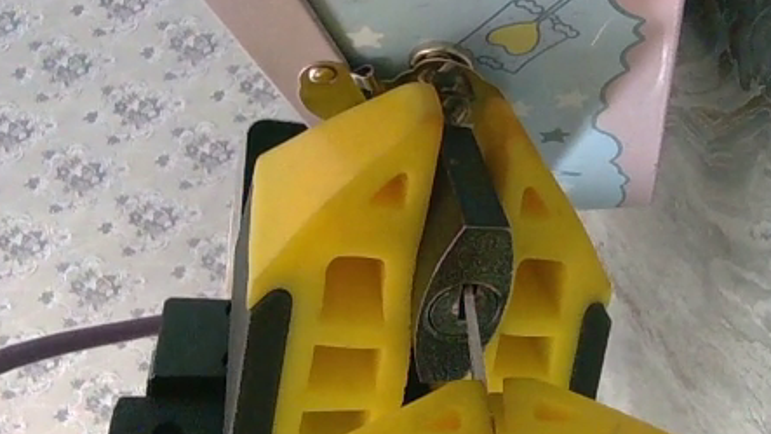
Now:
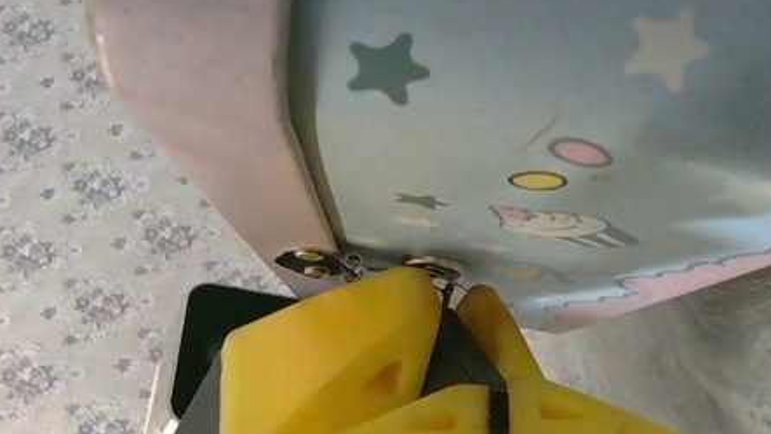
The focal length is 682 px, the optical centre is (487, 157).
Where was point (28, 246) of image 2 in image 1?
[79, 167]
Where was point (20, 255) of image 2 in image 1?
[73, 175]
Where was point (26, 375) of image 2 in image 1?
[93, 284]
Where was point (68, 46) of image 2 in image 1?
out of view
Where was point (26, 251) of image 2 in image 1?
[78, 172]
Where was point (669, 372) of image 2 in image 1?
[680, 215]
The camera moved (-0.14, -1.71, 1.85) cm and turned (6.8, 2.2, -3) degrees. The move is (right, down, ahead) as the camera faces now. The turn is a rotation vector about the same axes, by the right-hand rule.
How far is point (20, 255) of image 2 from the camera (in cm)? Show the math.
Match in image 1: (73, 175)
Lens distortion: small
With the camera's turn undone = (73, 175) rotated by (-6.8, -2.2, 3) degrees = (30, 235)
Disparity in y = 235 - 255 = -20 px
Pixels from centre = 235 - 157 = 78 px
Depth = (focal length * move down - pixels from centre * move ahead) / disparity = (682 * (-1.71) - 78 * 1.85) / (-20) = (-1166.22 - 144.3) / (-20) = -1310.52 / (-20) = 65.5 cm
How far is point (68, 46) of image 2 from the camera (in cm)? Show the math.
Match in image 1: out of view, so can't triangulate
Depth: about 70.0 cm
